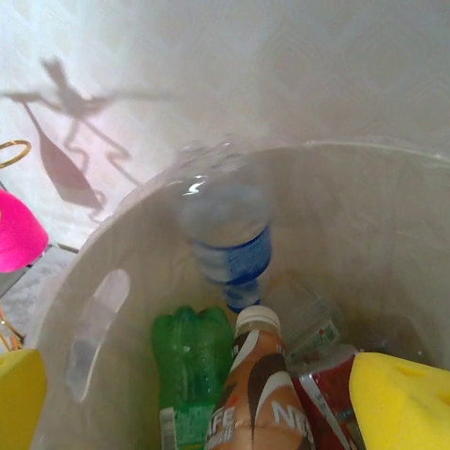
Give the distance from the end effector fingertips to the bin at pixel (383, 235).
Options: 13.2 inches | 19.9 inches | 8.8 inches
8.8 inches
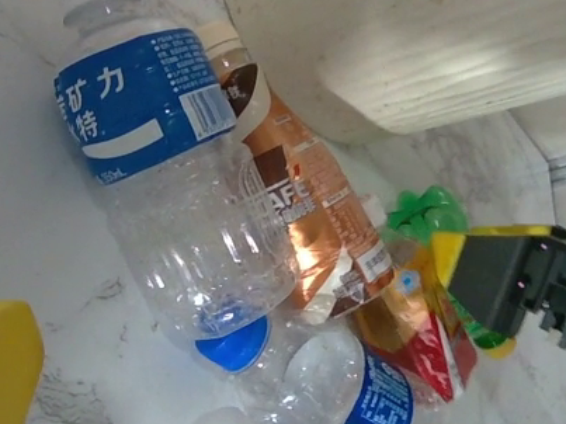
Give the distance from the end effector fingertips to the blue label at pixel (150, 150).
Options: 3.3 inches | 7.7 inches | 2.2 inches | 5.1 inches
5.1 inches
